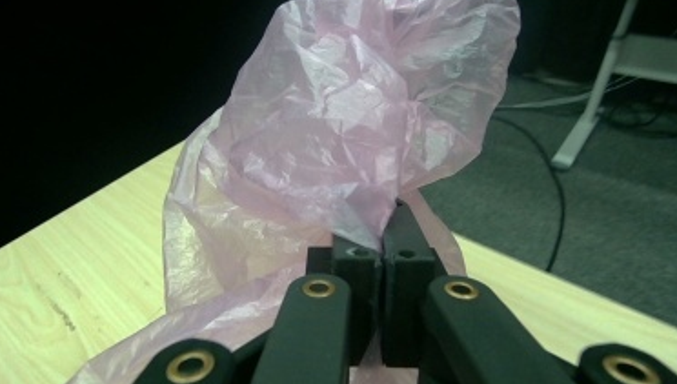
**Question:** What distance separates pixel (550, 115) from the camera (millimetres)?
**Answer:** 1771 millimetres from the camera.

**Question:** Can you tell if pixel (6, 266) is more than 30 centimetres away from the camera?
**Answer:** yes

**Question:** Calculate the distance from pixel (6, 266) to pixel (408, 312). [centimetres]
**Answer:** Close to 59.0 centimetres.

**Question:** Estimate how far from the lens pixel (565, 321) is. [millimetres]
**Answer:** It's roughly 365 millimetres from the lens.

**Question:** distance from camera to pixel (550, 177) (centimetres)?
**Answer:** It's roughly 147.2 centimetres from the lens.

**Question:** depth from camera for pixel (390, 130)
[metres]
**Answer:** 0.101 metres.

